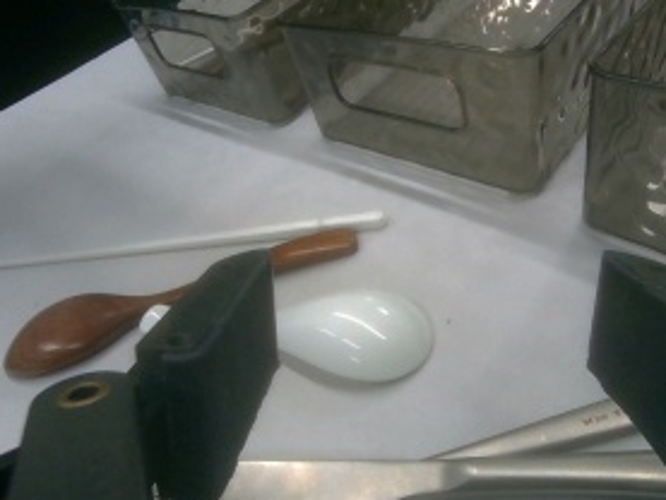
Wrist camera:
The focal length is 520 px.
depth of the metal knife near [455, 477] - 15.9 cm
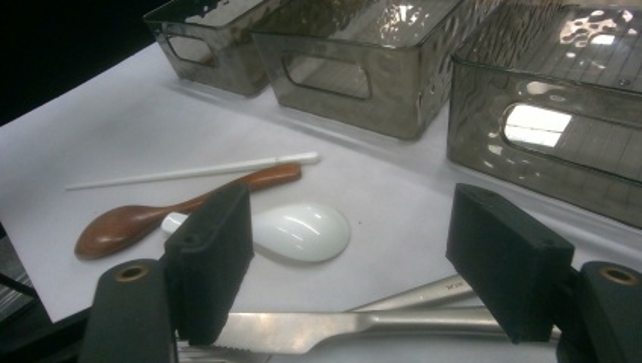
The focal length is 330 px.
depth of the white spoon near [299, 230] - 21.7 cm
